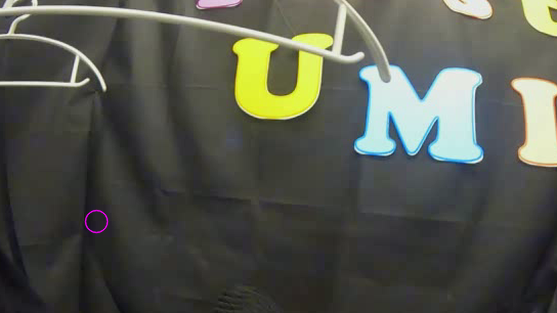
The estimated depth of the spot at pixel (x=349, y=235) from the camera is 0.841 m.
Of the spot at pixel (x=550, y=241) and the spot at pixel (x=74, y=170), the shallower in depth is the spot at pixel (x=550, y=241).
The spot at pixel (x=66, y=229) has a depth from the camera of 0.922 m.
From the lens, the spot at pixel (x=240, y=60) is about 0.982 m away.
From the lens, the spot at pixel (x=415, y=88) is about 0.858 m away.
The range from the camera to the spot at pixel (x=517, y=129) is 0.746 m.
